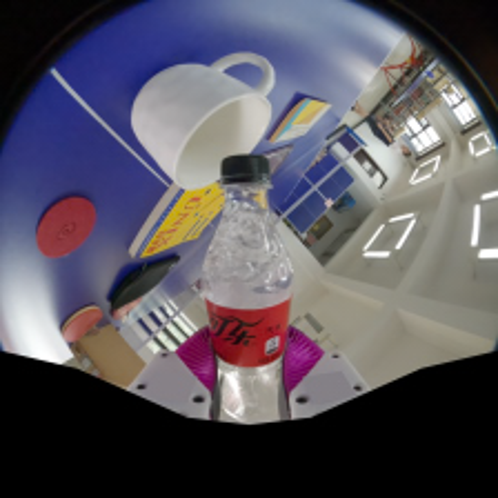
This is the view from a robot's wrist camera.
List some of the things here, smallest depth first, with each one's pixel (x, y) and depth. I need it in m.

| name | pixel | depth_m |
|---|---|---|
| white mug | [187, 118] | 0.087 |
| yellow book | [181, 216] | 0.354 |
| yellow book | [305, 114] | 0.360 |

